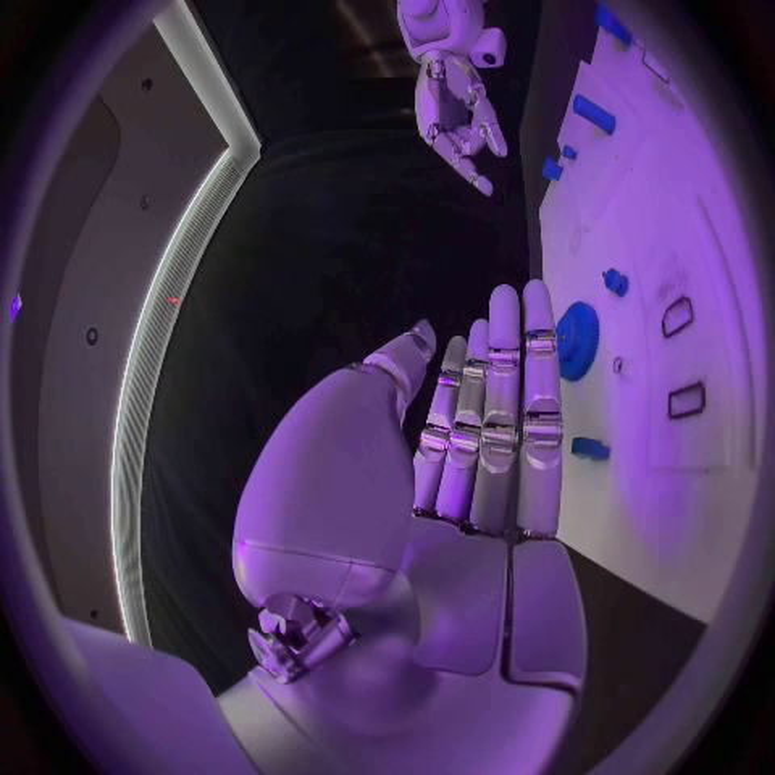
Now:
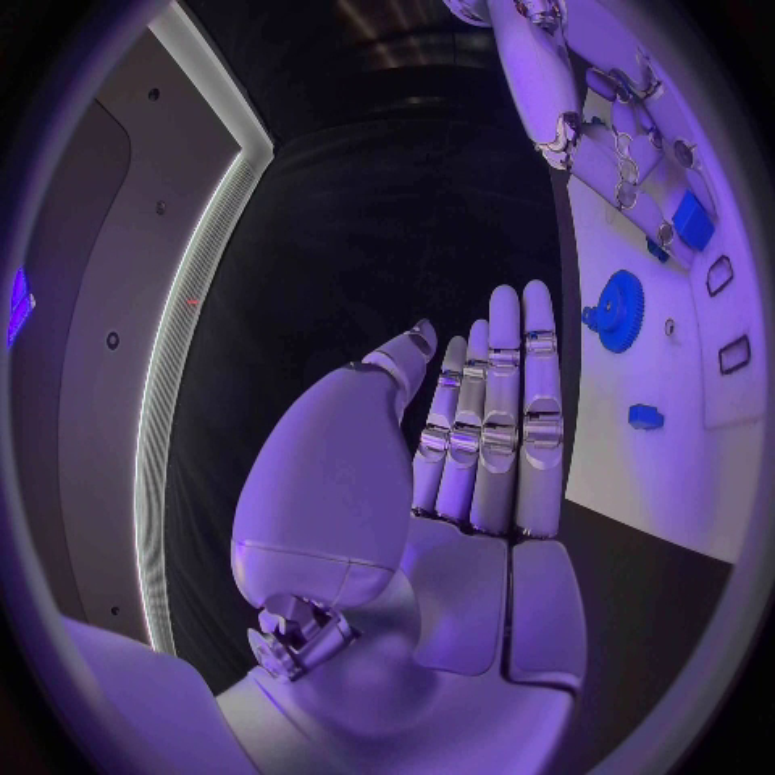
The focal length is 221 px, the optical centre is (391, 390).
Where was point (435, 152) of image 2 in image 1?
[418, 164]
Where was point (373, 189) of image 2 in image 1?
[356, 197]
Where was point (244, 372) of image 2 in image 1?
[222, 374]
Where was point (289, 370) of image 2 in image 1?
[267, 374]
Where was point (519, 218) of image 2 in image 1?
[497, 234]
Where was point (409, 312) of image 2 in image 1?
[385, 320]
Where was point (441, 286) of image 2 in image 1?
[417, 298]
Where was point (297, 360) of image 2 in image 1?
[275, 365]
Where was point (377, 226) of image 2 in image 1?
[357, 235]
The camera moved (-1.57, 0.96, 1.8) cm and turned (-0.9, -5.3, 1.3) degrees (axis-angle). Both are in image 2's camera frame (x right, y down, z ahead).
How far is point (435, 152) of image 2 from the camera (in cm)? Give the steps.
Same point in image 1: (418, 164)
Lens distortion: too large to triangulate
Depth by eye ≈ 72.7 cm
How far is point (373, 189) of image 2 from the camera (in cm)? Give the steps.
Same point in image 1: (356, 197)
Lens distortion: too large to triangulate
Depth by eye ≈ 77.0 cm
